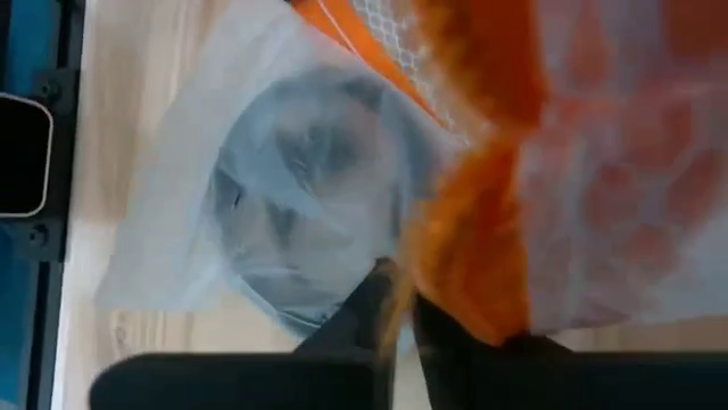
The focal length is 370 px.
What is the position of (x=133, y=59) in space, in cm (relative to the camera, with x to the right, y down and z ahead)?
(-9.0, -5.7, 14.0)

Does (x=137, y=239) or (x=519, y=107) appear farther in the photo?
(x=137, y=239)

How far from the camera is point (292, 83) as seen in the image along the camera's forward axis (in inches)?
4.70

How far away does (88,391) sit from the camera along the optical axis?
142 millimetres

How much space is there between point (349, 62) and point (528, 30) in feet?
0.172

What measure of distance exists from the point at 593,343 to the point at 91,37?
0.677 ft

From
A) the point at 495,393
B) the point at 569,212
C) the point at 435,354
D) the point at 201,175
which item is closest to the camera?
the point at 495,393

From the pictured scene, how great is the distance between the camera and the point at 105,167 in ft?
0.467

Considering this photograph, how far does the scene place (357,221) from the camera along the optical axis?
0.113m

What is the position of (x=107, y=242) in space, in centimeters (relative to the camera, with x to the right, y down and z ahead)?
(-10.1, 1.3, 14.1)

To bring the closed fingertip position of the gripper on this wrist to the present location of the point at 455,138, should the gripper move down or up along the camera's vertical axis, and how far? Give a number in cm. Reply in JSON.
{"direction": "up", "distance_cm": 3.9}

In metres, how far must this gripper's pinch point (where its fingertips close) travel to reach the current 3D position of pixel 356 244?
0.016

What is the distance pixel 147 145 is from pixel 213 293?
0.061 meters

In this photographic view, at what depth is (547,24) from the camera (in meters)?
0.101

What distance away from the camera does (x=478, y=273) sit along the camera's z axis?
0.306ft

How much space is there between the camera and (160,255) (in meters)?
0.134

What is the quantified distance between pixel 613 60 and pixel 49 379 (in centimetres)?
23.0

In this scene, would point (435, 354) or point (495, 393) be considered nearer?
point (495, 393)

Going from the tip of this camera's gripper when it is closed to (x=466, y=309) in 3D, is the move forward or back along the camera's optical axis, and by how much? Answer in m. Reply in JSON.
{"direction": "back", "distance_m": 0.038}

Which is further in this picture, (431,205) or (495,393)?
(431,205)

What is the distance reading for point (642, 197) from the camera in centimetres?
9.6

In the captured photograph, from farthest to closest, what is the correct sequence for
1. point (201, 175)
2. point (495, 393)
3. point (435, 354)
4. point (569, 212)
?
point (201, 175) → point (569, 212) → point (435, 354) → point (495, 393)

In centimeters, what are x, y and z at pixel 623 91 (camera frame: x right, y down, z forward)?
(7.0, -3.2, 9.8)

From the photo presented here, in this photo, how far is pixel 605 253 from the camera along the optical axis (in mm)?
97

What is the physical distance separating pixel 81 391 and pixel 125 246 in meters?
0.061

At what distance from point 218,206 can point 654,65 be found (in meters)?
0.137

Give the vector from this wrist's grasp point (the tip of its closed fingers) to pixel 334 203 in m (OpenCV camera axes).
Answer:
(-0.020, -0.020, 0.006)
